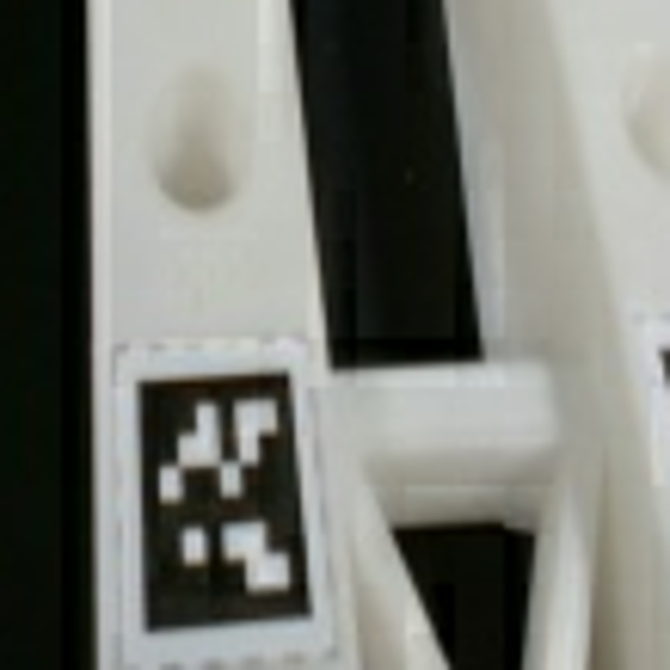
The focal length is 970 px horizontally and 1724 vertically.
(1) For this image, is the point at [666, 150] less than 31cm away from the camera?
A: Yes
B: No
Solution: A
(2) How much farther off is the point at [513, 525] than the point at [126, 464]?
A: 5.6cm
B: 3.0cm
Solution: B
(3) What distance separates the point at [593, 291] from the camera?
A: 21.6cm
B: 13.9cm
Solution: B
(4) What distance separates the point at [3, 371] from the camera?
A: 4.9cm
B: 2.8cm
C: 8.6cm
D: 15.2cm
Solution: D
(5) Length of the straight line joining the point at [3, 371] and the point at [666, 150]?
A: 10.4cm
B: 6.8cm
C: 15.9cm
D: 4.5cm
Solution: A
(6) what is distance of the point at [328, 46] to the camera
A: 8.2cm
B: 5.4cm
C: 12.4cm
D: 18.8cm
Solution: D
